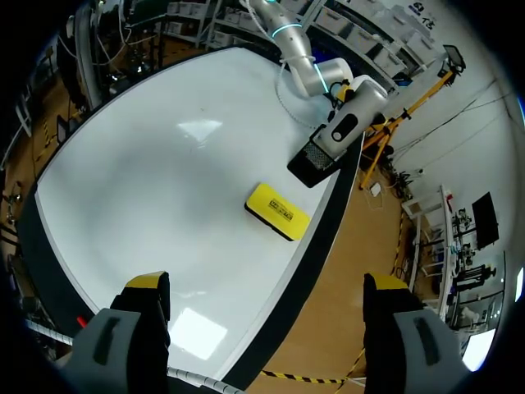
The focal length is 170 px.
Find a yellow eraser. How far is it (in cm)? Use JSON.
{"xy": [265, 204], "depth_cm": 27.7}
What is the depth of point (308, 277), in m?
0.290
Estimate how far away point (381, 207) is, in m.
1.687
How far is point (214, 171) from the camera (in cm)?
29.4
